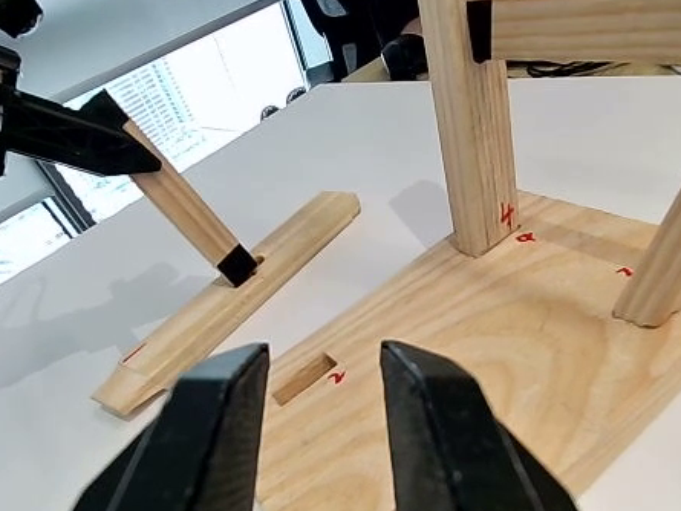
Tell me which of the point at x=215, y=237 and the point at x=282, y=462 sits nearer to the lens. Answer in a sentence.
Pretty sure it's the point at x=282, y=462.
What's the spatial distance between the point at x=588, y=288 and the short black-tipped crossbar near x=187, y=214? A rough figure will do. Answer in a sentence.
My estimate is 23 cm.
Estimate the distance from the camera to the short black-tipped crossbar near x=187, y=214. A rough figure will do. Answer in a sentence.
Its depth is about 30 cm.
